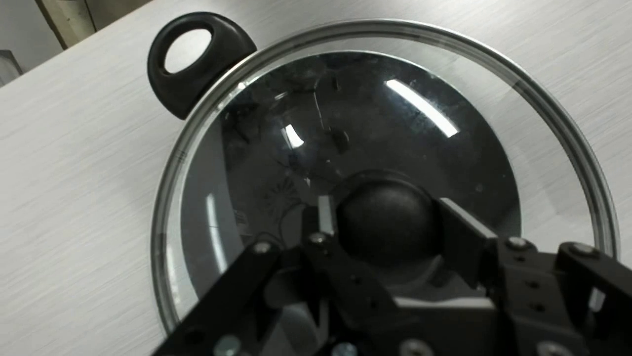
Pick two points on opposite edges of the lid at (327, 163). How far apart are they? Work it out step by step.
True span ≈ 24.8 cm
Endpoints: (158, 192), (573, 123)
Apparent span = √((573 - 158)² + (192 - 123)²) = 421 px
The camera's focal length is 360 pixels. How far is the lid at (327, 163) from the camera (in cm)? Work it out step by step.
Distance = focal length × true span / apparent span = 360 × 24.8 / 421 = 21.2 cm
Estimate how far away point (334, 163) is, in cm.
21.9
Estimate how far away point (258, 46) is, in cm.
37.4
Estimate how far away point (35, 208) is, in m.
0.365
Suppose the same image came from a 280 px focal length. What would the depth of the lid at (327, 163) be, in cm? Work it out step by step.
Distance = focal length × true span / apparent span = 280 × 24.8 / 421 = 16.5 cm
